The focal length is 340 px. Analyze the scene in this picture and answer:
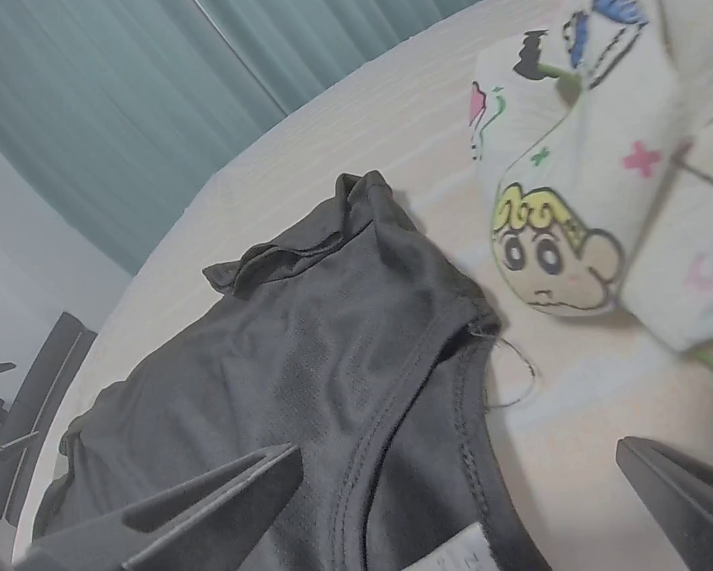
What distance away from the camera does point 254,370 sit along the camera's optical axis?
207 millimetres

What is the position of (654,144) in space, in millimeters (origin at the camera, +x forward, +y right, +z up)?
(49, 58, 29)

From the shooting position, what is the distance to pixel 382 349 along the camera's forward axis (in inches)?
5.87

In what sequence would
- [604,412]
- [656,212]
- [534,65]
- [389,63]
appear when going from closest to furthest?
[656,212], [604,412], [534,65], [389,63]

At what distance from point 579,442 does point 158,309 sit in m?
0.546

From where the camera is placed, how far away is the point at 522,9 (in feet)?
1.457

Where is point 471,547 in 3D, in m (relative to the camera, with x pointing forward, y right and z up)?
(0.081, 0.029, -0.076)

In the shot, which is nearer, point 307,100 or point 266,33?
point 266,33

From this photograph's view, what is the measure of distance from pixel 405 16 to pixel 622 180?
1.505 metres

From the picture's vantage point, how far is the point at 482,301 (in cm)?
12.2

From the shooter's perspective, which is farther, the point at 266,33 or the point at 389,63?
the point at 266,33

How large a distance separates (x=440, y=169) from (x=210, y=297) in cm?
26.7

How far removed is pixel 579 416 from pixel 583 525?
0.032 m

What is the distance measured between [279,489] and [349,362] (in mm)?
78

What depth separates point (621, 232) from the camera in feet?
0.196

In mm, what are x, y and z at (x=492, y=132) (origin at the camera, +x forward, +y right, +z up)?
(123, 52, 62)

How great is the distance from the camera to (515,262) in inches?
3.53

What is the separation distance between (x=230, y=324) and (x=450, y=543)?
216 mm

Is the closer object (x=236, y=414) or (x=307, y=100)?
(x=236, y=414)

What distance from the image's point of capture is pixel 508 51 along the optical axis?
0.145 meters

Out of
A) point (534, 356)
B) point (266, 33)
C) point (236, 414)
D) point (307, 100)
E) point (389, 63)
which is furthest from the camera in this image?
point (307, 100)

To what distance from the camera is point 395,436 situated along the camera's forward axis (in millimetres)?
121

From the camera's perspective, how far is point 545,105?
0.114m
